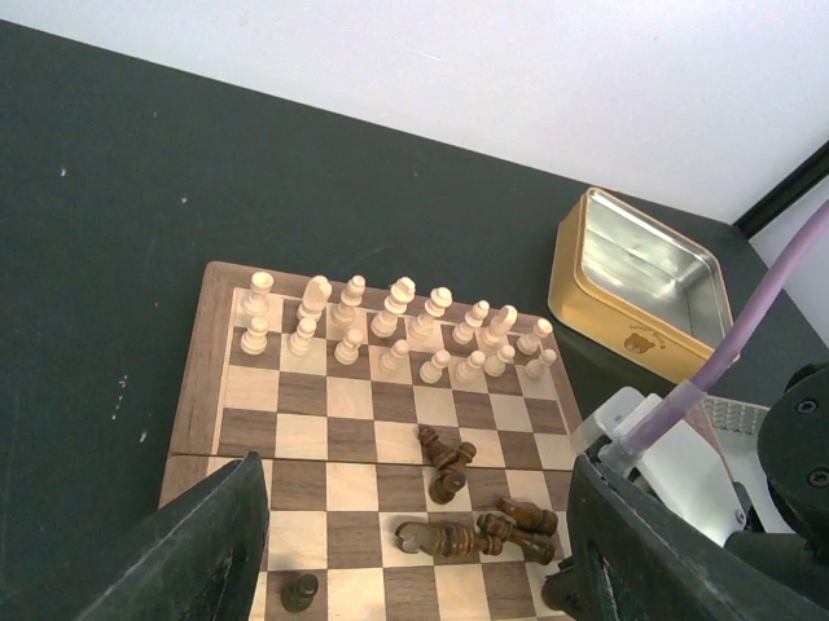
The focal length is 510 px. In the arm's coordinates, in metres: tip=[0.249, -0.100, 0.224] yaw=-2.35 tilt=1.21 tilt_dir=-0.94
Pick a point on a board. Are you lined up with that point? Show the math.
Board: pixel (332, 427)
Going straight down, the gripper lands: below the picture
Error right in the picture ~ 0.023 m
Error up in the picture ~ 0.116 m
Picture right, in the arm's axes = (cos(yaw), sin(yaw)) = (cos(-2.35), sin(-2.35)) = (-0.703, -0.711)
Picture up, in the arm's axes = (-sin(yaw), cos(yaw)) = (0.711, -0.703)
Move = error right * picture right + error up * picture up = 0.023 * (-0.703, -0.711) + 0.116 * (0.711, -0.703) = (0.066, -0.098) m
Target = tip + move = (0.249, -0.100) + (0.066, -0.098) = (0.315, -0.198) m
Distance to move = sqrt(0.066**2 + (-0.098)**2) = 0.118 m
Lined up (within 0.02 m)? 0.118 >= 0.02, so no
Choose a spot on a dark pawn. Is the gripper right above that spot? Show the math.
Dark pawn: pixel (298, 595)
Going straight down, the gripper lands: below the picture
Error right in the picture ~ 0.014 m
Error up in the picture ~ 0.018 m
Picture right, in the arm's axes = (cos(yaw), sin(yaw)) = (cos(-2.35), sin(-2.35)) = (-0.703, -0.711)
Picture up, in the arm's axes = (-sin(yaw), cos(yaw)) = (0.711, -0.703)
Move = error right * picture right + error up * picture up = 0.014 * (-0.703, -0.711) + 0.018 * (0.711, -0.703) = (0.003, -0.023) m
Target = tip + move = (0.249, -0.100) + (0.003, -0.023) = (0.252, -0.123) m
Distance to move = sqrt(0.003**2 + (-0.023)**2) = 0.023 m
Lined up (within 0.02 m)? 0.023 >= 0.02, so no
